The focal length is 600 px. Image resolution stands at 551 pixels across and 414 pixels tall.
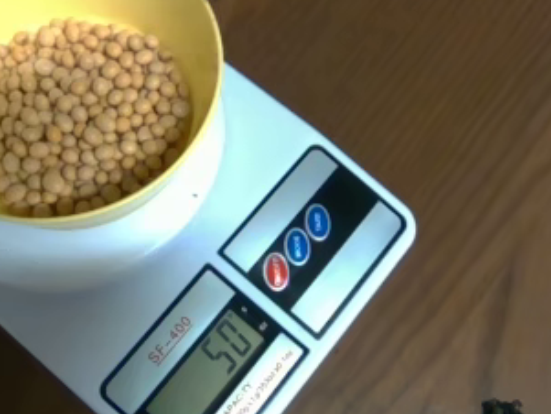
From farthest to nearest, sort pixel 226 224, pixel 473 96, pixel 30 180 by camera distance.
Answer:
pixel 473 96 → pixel 226 224 → pixel 30 180

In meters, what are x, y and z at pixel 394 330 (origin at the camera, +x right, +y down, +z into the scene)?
(0.052, 0.055, 0.268)

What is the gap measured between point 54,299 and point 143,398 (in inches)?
2.10

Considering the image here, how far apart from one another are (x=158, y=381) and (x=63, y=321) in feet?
0.147

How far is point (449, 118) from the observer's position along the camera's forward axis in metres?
0.311

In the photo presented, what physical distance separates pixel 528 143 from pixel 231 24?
0.533 ft

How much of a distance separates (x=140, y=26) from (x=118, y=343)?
13.0cm

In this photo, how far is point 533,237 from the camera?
11.54 inches

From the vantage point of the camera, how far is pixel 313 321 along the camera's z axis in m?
0.249

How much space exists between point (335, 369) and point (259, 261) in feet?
0.192

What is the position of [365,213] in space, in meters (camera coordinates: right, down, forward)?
(0.039, 0.003, 0.266)

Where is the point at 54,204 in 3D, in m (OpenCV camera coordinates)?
(-0.085, -0.001, 0.221)

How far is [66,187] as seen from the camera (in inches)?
8.68

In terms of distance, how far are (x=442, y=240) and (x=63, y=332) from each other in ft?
0.575

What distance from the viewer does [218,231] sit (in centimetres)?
25.0

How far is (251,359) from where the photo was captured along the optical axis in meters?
0.239

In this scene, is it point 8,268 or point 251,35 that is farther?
point 251,35

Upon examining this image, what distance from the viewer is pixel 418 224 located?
0.288 metres

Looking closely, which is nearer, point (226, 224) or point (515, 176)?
point (226, 224)

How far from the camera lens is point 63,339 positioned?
0.741 feet

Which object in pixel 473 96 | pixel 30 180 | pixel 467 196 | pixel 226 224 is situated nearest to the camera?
pixel 30 180

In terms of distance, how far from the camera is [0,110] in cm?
22.9

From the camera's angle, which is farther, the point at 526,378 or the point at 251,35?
the point at 251,35
